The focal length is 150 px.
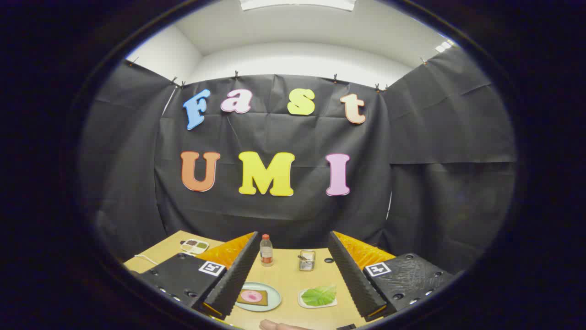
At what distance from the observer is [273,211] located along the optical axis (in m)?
0.898

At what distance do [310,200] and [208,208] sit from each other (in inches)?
27.38

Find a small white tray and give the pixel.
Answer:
[302, 303]

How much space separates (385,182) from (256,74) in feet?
4.475

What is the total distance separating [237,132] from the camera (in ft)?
2.978

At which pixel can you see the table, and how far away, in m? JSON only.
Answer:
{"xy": [288, 274], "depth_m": 0.514}

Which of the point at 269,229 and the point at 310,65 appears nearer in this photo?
the point at 269,229

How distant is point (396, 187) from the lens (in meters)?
0.848

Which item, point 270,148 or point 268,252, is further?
point 270,148

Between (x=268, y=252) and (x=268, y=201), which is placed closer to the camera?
(x=268, y=252)

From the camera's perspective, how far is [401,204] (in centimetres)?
77.1

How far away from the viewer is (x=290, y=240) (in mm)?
890

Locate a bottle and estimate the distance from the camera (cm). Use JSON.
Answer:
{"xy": [266, 250], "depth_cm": 55.7}

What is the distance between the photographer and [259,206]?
893 millimetres

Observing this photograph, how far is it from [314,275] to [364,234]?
0.573 meters

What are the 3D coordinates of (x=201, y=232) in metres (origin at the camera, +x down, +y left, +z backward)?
(0.541, 0.699, -0.797)

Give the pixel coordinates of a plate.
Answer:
(274, 300)

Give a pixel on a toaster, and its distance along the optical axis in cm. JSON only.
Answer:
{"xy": [307, 260], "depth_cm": 54.5}

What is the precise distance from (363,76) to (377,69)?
29.5 cm

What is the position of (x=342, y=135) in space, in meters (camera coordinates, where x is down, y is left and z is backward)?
(-0.249, -0.310, -0.956)

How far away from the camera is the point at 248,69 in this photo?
0.941m

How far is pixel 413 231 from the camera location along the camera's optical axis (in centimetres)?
59.8
